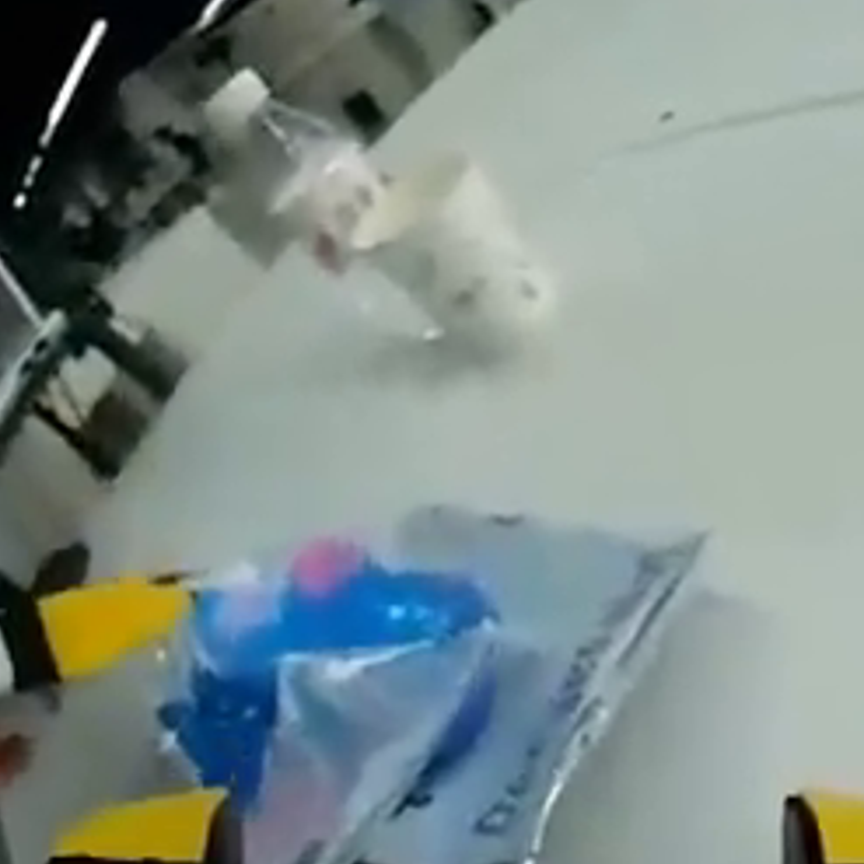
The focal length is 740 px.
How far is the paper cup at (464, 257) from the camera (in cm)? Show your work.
Actual size ≈ 5.7 cm
Edge pixels: (421, 307), (506, 210)
Size in the image = √((506 - 421)² + (307 - 210)²) = 129 px
Distance from the camera = focal length · actual size / size in the image = 740 · 5.7 / 129 = 32.7 cm
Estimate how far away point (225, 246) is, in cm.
207.9
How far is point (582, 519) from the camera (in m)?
0.248
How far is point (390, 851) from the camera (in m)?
0.160
